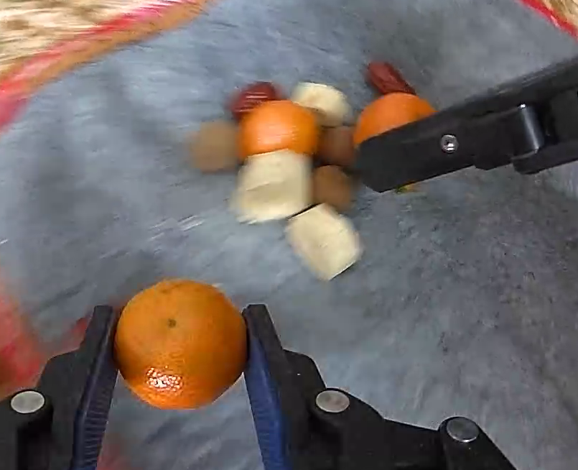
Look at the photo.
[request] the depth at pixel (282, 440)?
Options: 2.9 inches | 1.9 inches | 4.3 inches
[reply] 2.9 inches
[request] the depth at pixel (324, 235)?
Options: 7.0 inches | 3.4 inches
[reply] 7.0 inches
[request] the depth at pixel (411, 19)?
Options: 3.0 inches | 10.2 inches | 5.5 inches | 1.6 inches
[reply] 10.2 inches
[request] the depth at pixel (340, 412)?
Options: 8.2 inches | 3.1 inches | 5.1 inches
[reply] 3.1 inches
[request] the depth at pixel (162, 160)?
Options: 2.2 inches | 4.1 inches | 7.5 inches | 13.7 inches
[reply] 7.5 inches
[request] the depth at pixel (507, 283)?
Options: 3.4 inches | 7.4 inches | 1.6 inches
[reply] 7.4 inches
